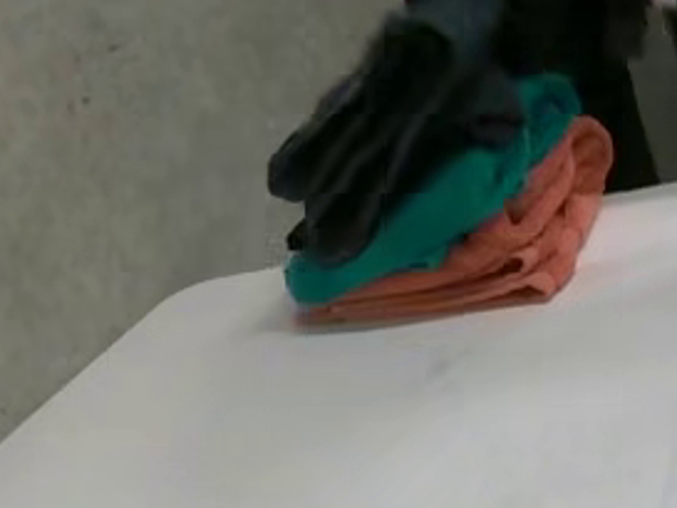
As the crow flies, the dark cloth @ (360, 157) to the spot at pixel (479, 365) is 0.153 metres.
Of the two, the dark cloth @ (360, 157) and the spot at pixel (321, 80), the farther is the spot at pixel (321, 80).
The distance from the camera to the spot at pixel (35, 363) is 0.831 metres.
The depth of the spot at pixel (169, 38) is 1.048 metres.
